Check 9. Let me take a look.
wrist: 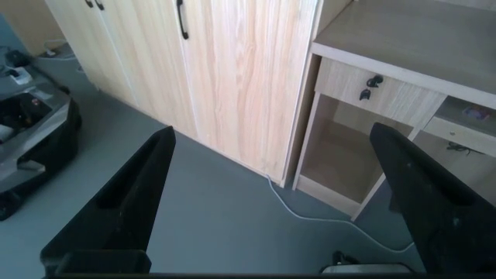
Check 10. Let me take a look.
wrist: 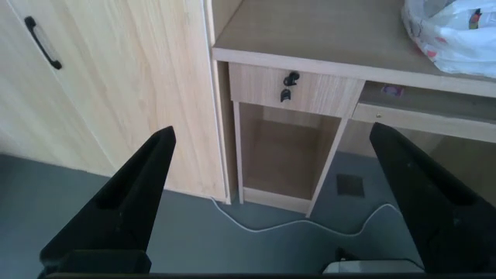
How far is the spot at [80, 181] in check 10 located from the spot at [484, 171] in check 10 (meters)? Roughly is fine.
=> ~1.47 m
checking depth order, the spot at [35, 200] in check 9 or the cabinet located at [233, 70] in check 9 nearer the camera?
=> the cabinet located at [233, 70] in check 9
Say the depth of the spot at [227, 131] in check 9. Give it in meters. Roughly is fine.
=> ~1.04 m
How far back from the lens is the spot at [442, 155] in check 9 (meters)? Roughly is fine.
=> ~1.07 m
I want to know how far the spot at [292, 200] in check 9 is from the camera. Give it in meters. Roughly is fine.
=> ~1.10 m
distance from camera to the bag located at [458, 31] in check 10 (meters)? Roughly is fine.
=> ~0.43 m
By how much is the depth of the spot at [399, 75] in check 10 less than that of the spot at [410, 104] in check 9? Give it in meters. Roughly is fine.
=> 0.13 m
